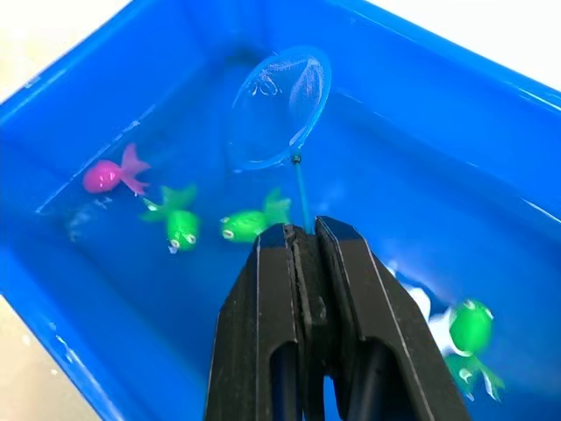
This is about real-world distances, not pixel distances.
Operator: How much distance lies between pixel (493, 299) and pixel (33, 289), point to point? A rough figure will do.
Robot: ~194 mm
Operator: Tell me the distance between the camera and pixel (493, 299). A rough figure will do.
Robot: ~156 mm
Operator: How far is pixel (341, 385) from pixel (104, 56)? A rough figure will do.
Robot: ~190 mm
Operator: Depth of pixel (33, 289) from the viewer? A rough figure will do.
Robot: ~129 mm
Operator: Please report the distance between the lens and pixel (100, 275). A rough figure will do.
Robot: ~179 mm
